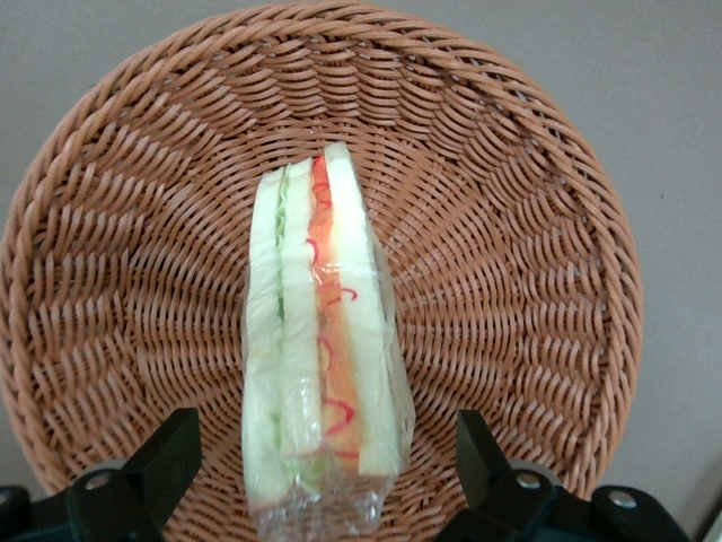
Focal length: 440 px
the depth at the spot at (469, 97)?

19.2cm.

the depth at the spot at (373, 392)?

13.6cm.

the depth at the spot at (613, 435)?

20.0cm.

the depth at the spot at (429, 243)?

23.2cm.

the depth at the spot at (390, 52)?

18.6cm.

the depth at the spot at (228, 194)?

22.7cm.

